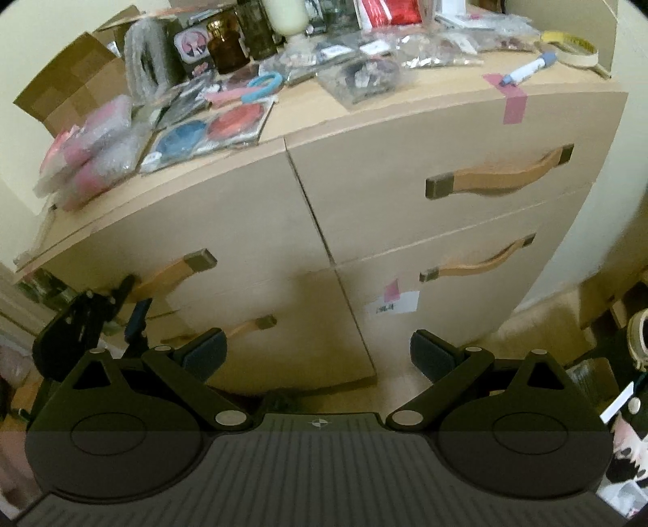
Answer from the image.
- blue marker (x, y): 527,71
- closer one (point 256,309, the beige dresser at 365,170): beige dresser at 365,170
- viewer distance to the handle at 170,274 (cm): 27
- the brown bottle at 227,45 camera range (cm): 30
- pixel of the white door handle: no white door handle in view
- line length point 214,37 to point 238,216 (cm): 26
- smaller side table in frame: false
